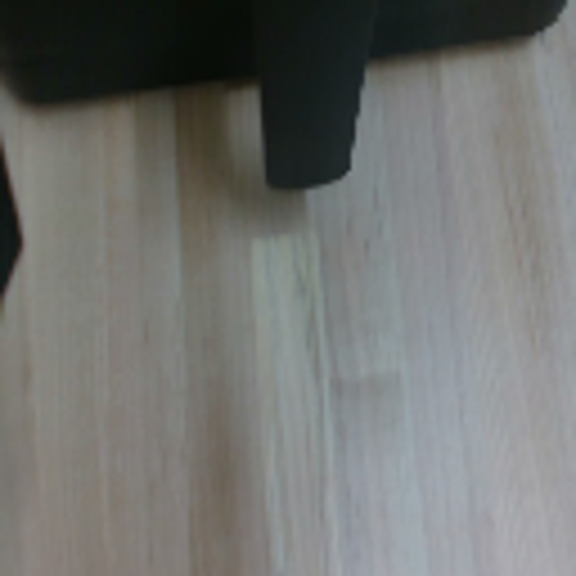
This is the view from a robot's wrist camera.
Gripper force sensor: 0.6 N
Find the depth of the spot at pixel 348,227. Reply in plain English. Somewhere near 26.6 centimeters.
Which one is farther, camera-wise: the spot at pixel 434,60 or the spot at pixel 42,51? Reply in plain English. It would be the spot at pixel 434,60.
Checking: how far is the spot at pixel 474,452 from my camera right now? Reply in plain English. Roughly 24.8 centimeters.
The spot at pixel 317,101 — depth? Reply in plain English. Estimated at 18.3 centimeters.
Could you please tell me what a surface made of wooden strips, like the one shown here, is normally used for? It is normally used as a floor or a worktop, to walk on or to put things on.
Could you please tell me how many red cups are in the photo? None
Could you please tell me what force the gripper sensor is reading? The gripper force sensor is reading 0.6 N.
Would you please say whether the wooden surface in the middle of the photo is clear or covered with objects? The wooden surface in the middle of the photo is clear.
